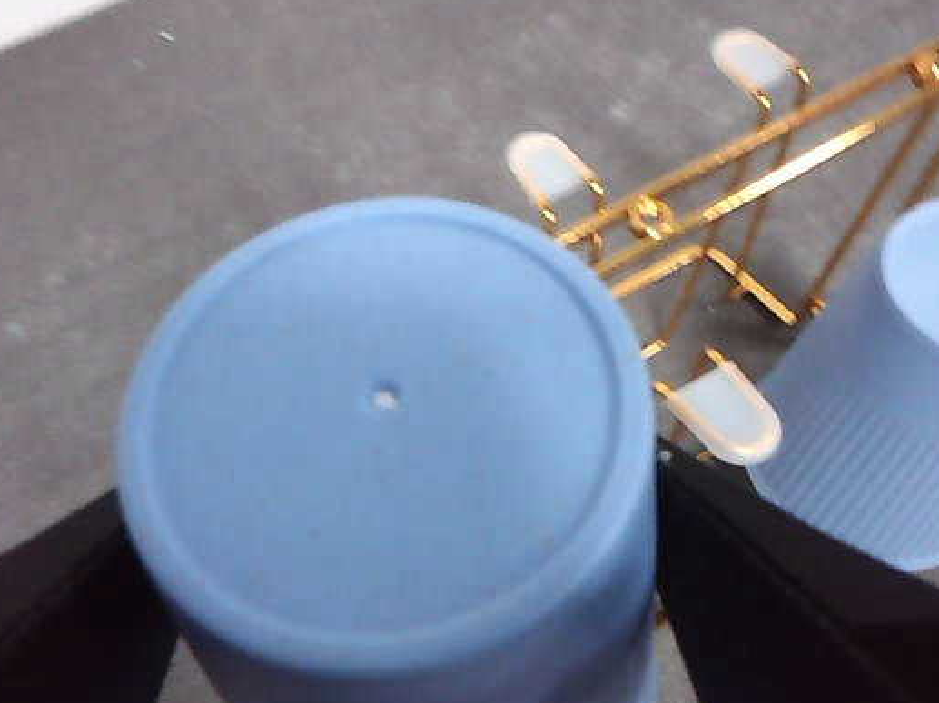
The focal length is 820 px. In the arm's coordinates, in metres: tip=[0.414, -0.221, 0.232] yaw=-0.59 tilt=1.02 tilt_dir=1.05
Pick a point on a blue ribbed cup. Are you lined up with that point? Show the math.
Blue ribbed cup: at (878, 393)
Spot straight below the gripper: (421, 462)
Gap right in the image: about 0.118 m
Gap up in the image: about 0.060 m
Image right, in the arm's axes = (cos(yaw), sin(yaw)) = (cos(-0.59), sin(-0.59)) = (0.831, -0.556)
Image up, in the arm's axes = (-sin(yaw), cos(yaw)) = (0.556, 0.831)
Move = gap right * image right + gap up * image up = 0.118 * (0.831, -0.556) + 0.060 * (0.556, 0.831) = (0.131, -0.016) m
New position = tip + move = (0.414, -0.221) + (0.131, -0.016) = (0.545, -0.237) m
Length of the move = sqrt(0.131^2 + (-0.016)^2) = 0.132 m
Lined up (within 0.02 m)? 0.132 >= 0.02, so no
